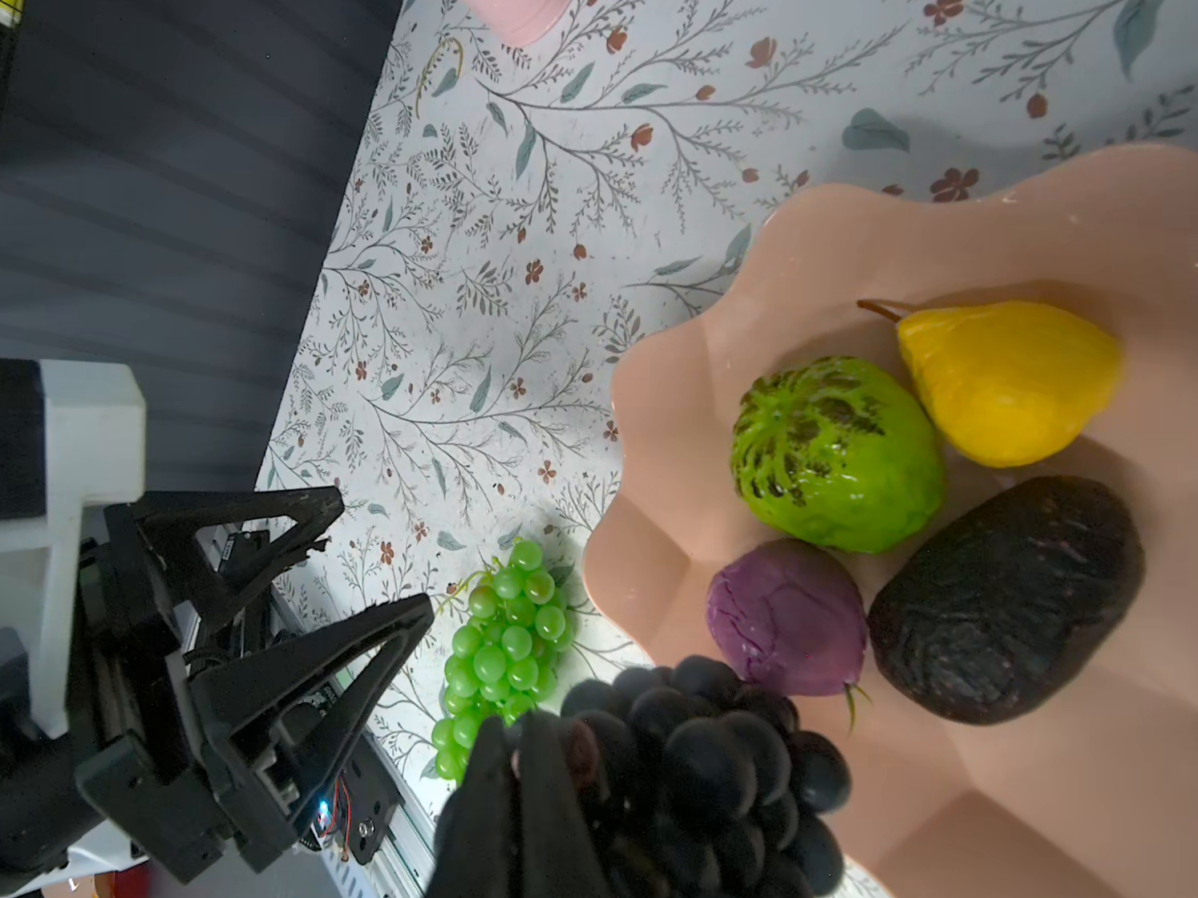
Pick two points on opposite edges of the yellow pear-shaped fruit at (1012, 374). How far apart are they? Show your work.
Physical size ~ 5.1 cm
Edge pixels: (1005, 302), (1021, 465)
Size in the image = sqrt((1021 - 1005)**2 + (465 - 302)**2) = 164 px
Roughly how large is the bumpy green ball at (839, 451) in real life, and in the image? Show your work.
Physical size ~ 6.7 cm
Edge pixels: (829, 546), (849, 358)
Size in the image = sqrt((849 - 829)**2 + (546 - 358)**2) = 189 px
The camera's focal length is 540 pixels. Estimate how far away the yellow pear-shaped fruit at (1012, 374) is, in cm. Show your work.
Depth = focal length * physical size / size in the image = 540 * 5.1 / 164 = 16.8 cm
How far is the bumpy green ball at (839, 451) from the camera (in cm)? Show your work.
Depth = focal length * physical size / size in the image = 540 * 6.7 / 189 = 19.1 cm
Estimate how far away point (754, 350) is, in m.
0.253
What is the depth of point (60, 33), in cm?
41.3
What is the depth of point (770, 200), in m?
0.288
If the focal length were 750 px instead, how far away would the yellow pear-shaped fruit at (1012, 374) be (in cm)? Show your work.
Depth = focal length * physical size / size in the image = 750 * 5.1 / 164 = 23.3 cm
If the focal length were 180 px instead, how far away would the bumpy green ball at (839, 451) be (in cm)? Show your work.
Depth = focal length * physical size / size in the image = 180 * 6.7 / 189 = 6.4 cm
